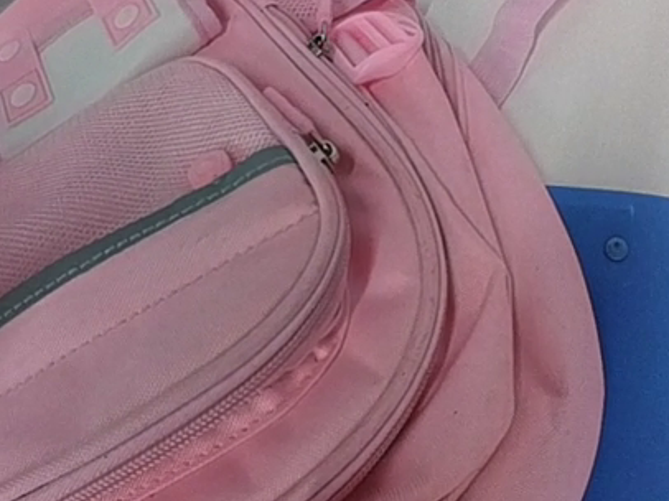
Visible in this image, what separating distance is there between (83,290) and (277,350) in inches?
2.13

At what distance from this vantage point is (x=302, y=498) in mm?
120

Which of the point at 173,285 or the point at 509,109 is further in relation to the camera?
the point at 509,109

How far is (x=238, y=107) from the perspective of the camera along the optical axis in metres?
0.17

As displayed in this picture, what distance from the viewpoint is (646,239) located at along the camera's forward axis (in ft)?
0.59

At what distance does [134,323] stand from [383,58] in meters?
0.13

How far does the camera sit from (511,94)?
233 mm

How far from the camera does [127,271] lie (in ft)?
0.45

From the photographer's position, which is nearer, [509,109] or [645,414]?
[645,414]

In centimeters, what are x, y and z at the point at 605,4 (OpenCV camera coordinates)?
(13.3, -12.0, 23.9)

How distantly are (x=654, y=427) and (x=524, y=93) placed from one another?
0.15 meters

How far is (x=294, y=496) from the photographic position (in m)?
0.12

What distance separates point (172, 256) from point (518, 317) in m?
0.10

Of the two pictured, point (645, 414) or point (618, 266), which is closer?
point (645, 414)

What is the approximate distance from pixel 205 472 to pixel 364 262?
6.7 cm

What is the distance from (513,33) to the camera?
9.80 inches

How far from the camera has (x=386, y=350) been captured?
0.14m

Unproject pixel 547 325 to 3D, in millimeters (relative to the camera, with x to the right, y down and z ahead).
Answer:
(62, 21, 157)

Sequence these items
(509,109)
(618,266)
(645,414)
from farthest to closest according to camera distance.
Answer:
1. (509,109)
2. (618,266)
3. (645,414)

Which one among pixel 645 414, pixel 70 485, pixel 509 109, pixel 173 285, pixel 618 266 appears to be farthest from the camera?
pixel 509 109

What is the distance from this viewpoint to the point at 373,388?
13.3 cm

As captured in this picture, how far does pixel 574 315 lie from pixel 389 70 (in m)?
0.11

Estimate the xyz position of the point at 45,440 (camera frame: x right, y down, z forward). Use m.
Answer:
(-0.068, 0.045, 0.118)
